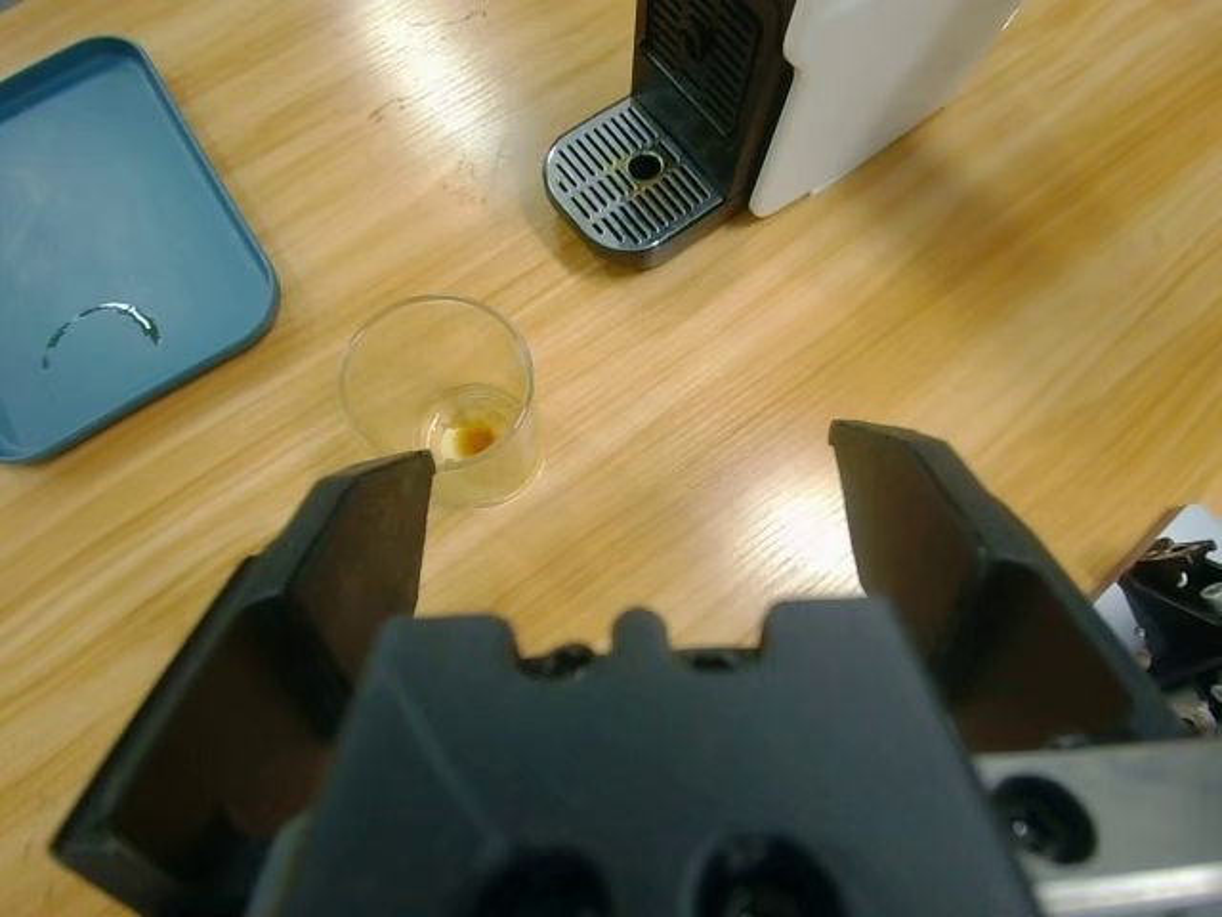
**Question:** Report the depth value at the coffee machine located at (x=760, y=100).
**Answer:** Close to 25 cm.

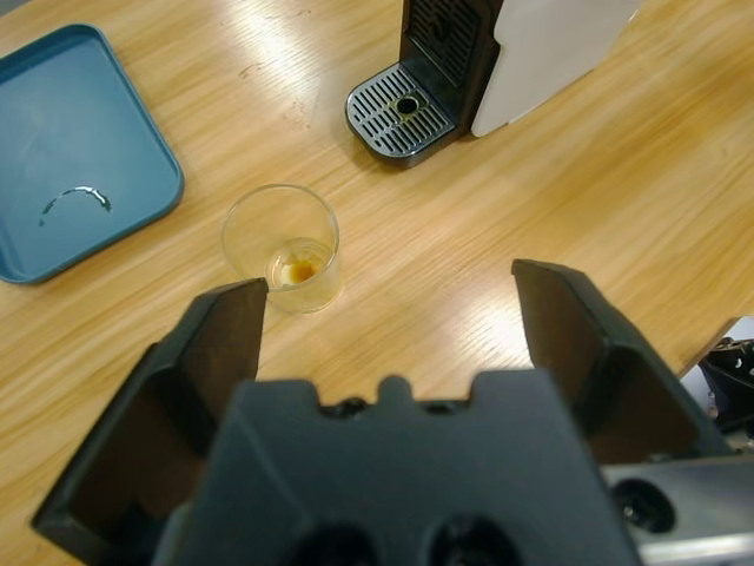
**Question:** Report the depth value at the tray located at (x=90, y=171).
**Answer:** Close to 30 cm.

